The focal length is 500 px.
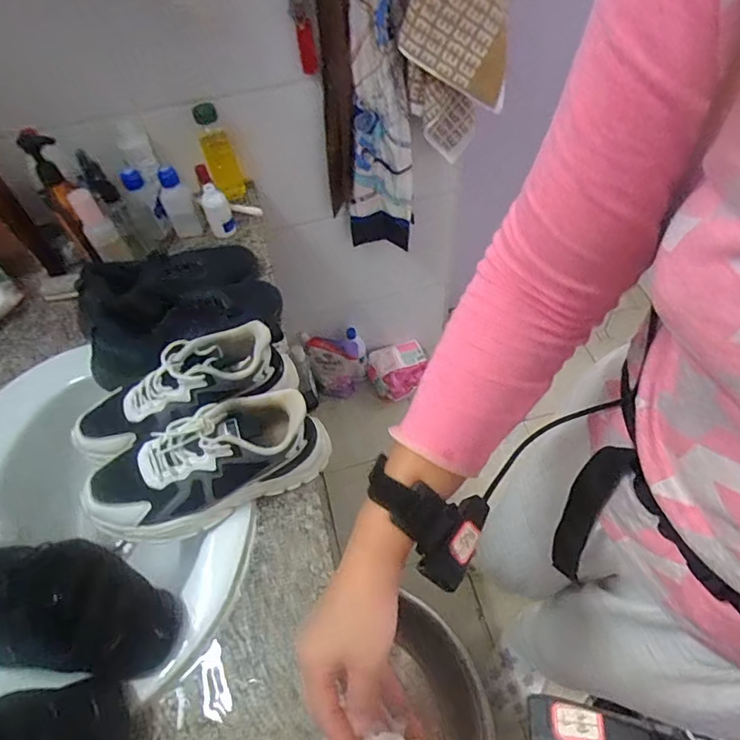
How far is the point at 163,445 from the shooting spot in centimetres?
56.4

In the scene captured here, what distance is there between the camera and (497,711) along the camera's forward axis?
3.639 ft

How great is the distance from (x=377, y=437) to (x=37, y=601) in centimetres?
118.8

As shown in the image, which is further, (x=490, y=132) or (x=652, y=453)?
(x=490, y=132)

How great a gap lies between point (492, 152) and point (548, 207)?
931mm

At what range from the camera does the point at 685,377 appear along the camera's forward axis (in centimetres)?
29.4

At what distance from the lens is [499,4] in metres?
0.791

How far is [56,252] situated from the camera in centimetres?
87.4

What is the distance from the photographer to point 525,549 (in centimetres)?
63.2

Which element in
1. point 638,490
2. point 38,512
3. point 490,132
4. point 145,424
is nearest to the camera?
point 638,490

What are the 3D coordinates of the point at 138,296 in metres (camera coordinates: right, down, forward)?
(-0.348, -0.111, 0.749)

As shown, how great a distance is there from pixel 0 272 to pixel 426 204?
2.733 ft

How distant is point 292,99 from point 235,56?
0.136m

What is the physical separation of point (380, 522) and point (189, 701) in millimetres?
346

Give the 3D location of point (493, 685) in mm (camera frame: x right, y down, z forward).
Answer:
(274, 702, 1107)

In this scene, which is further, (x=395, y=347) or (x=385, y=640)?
(x=395, y=347)

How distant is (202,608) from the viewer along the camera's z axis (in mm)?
558

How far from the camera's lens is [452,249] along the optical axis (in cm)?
130.1

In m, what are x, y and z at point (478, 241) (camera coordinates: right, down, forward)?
(0.285, -0.339, 1.309)

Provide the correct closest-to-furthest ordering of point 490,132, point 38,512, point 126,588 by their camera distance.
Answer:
point 126,588
point 38,512
point 490,132

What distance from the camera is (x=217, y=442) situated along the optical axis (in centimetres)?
54.8

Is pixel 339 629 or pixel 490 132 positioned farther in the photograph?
pixel 490 132

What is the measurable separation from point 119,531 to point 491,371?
460 millimetres
